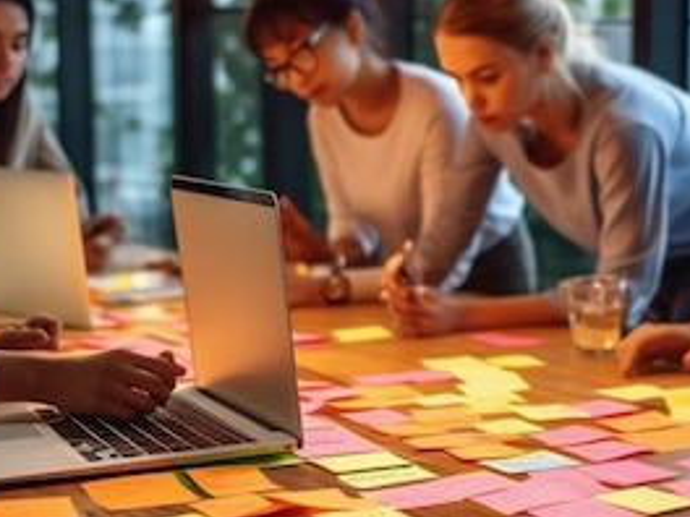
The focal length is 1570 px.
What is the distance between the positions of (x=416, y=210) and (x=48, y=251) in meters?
0.83

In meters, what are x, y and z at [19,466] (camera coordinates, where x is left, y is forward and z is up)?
(0.36, 1.81, -0.23)

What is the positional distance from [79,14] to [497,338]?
4.08 meters

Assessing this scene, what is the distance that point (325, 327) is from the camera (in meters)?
2.80

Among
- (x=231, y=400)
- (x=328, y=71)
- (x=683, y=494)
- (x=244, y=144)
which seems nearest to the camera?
(x=683, y=494)

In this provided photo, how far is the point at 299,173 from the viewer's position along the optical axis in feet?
17.7

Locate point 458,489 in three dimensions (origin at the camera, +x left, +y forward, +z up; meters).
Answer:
(-0.12, 1.71, -0.25)

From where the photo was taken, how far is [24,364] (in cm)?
203

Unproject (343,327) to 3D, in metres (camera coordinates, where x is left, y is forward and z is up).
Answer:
(0.00, 2.80, -0.12)

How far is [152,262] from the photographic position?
370cm

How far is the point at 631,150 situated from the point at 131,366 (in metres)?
1.04

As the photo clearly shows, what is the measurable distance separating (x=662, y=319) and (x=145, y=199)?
12.3 ft

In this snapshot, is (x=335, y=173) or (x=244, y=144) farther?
(x=244, y=144)

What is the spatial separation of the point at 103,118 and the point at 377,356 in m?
4.21

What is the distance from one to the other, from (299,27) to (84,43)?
3.30m

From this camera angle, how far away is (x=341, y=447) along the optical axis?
1.90 m

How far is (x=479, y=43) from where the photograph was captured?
271 centimetres

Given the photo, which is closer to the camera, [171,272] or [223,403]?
[223,403]

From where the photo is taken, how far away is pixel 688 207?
9.65ft

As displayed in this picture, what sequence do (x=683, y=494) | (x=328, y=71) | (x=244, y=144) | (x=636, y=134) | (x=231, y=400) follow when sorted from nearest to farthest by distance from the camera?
(x=683, y=494)
(x=231, y=400)
(x=636, y=134)
(x=328, y=71)
(x=244, y=144)

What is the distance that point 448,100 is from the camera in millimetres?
3279

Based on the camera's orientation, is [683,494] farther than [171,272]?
No

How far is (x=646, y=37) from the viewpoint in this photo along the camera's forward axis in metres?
3.89
